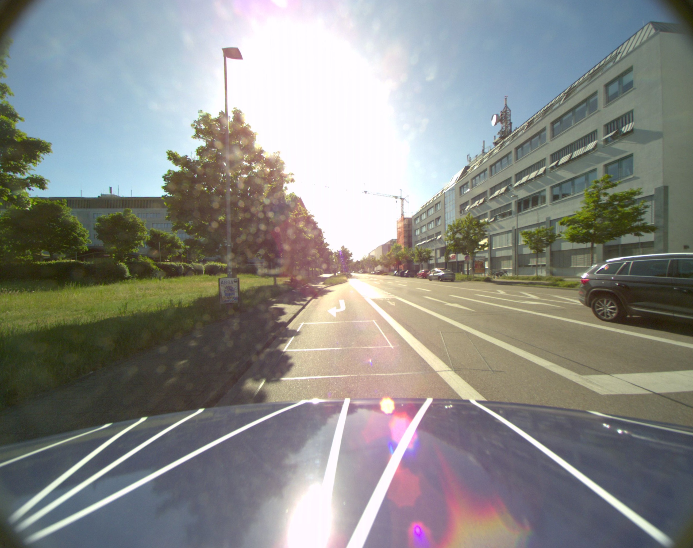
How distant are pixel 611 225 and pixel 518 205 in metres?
21.4

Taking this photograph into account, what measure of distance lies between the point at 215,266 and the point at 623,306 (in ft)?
149

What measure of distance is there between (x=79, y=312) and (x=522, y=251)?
133ft

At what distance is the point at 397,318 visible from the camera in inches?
327

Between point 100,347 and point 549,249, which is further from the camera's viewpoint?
point 549,249

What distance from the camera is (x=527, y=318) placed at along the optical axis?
7.54 metres

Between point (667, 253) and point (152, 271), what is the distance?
153 ft

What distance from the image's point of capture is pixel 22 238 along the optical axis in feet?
79.4

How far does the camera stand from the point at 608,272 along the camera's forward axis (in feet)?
20.7

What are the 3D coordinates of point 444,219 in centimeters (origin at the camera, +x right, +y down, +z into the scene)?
(2165, -1286, 5472)

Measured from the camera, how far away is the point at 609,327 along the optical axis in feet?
20.0

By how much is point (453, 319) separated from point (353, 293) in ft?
33.3

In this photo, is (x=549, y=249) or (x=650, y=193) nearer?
(x=650, y=193)

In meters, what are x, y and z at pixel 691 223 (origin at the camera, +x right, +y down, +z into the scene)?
(25.41, -3.90, 17.97)

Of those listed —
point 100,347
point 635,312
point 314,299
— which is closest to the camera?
point 100,347

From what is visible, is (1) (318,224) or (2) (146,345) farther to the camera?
(1) (318,224)

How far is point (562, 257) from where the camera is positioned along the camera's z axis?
26.2 metres

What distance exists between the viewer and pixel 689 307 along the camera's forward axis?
472cm

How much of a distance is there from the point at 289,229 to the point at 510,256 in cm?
3433

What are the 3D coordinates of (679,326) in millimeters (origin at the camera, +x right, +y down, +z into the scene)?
(6579, 982, 4824)

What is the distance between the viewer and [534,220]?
29.7m

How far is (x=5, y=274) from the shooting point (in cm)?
2243

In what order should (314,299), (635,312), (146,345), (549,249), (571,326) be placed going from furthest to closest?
(549,249), (314,299), (571,326), (635,312), (146,345)
